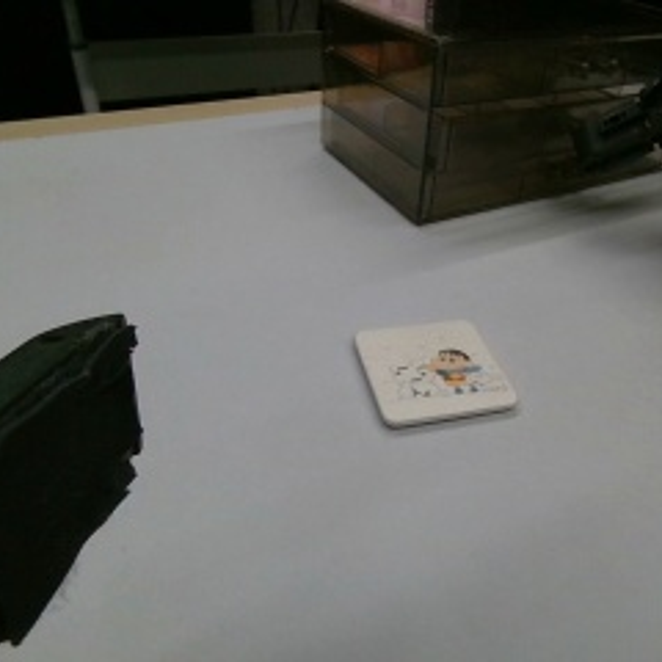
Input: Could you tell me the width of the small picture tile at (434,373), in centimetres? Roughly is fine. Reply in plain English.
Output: Just about 6 centimeters.
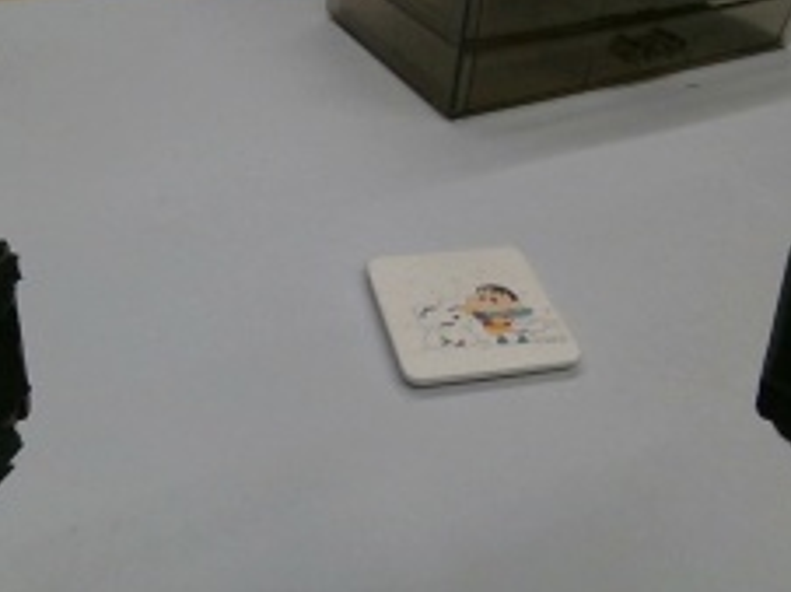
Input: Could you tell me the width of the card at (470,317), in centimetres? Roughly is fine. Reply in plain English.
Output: Just about 6 centimeters.
